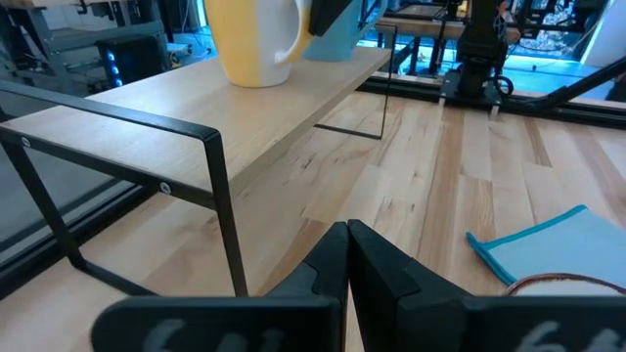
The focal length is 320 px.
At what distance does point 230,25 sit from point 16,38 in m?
3.82

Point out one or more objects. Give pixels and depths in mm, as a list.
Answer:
- cream mug (256,39): 274 mm
- shelf (245,108): 261 mm

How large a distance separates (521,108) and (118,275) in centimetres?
76.0

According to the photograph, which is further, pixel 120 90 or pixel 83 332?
pixel 120 90

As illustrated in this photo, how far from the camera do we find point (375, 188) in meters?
0.43

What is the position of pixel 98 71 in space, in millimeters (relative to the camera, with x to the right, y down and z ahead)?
(-2258, -1113, 3246)

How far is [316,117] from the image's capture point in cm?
26.4

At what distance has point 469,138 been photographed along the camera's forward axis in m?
0.57

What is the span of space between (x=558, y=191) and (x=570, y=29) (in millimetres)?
1831

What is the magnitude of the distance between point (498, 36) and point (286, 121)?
0.54 m

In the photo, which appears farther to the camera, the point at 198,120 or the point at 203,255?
the point at 203,255

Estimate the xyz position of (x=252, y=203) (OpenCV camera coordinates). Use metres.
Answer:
(-0.080, 0.031, 0.399)

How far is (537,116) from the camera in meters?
0.66

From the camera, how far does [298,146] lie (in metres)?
0.53

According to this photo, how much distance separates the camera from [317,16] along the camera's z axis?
0.829 ft

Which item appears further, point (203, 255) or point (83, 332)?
point (203, 255)

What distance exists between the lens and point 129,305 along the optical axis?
0.116 feet

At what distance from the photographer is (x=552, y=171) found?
0.47 meters
